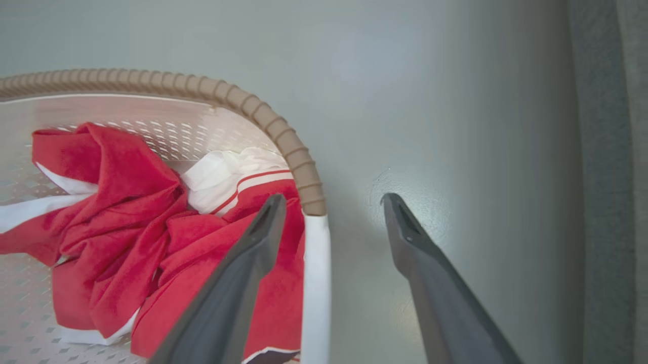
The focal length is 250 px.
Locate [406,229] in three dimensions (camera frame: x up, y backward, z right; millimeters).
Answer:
(-17, -86, 29)

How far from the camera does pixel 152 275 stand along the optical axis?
19.3 centimetres

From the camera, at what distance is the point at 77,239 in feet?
0.565

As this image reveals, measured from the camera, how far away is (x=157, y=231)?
0.195 metres

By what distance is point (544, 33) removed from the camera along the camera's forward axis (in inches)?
6.96

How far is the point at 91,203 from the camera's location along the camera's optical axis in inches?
6.50

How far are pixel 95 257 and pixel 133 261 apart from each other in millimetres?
24

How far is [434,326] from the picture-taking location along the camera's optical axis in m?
0.062

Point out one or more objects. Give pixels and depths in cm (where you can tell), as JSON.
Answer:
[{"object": "darker grey panel", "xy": [602, 151], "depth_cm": 12.5}, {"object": "brown rim band", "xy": [302, 162]}]

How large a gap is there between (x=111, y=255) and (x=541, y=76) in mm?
345

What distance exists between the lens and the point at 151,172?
0.184 metres

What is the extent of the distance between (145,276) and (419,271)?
21.2 centimetres

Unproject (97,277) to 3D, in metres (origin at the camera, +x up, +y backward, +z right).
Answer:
(-0.074, -0.181, -0.172)

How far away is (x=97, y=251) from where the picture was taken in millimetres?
172

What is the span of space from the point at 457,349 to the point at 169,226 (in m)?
0.208
